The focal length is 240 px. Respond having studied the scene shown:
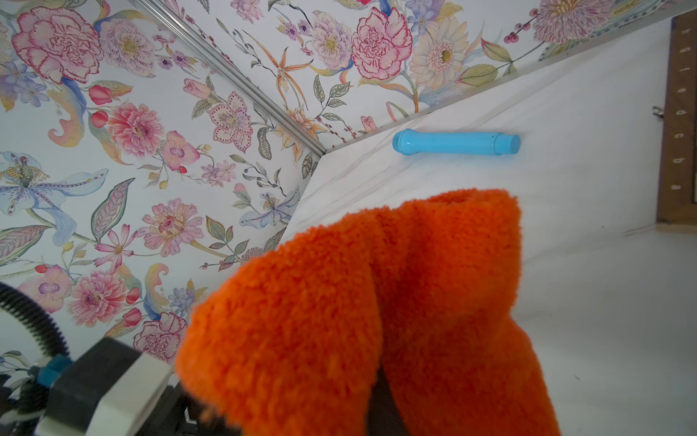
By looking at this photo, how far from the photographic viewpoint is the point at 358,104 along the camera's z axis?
0.684m

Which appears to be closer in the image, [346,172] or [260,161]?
[346,172]

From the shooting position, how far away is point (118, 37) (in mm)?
638

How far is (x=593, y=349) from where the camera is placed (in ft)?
0.663

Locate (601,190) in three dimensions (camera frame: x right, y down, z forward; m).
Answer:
(0.268, -0.018, 0.249)

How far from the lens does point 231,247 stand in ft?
2.605

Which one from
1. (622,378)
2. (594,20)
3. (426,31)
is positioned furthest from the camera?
(426,31)

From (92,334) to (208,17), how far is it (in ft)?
2.669

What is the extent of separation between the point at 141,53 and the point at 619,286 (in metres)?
1.017

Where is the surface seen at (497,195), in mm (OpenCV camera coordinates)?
(53, -4, 82)

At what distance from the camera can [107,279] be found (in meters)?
0.621

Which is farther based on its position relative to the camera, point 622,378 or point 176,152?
point 176,152

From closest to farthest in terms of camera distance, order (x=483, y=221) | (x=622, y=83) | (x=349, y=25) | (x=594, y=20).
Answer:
(x=483, y=221) → (x=622, y=83) → (x=594, y=20) → (x=349, y=25)

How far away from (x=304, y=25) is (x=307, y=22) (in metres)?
0.013

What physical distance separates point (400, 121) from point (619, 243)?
511 millimetres

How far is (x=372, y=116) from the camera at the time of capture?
69.6 centimetres

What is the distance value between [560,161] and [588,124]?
0.169 feet

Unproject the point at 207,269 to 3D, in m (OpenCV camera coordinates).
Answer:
(-0.411, 0.172, 0.751)

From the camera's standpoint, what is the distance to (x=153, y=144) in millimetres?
679

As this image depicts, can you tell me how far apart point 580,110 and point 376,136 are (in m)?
0.426

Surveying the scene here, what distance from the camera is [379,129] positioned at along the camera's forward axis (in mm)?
716

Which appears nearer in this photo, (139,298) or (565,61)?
(565,61)

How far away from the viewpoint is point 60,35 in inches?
22.75
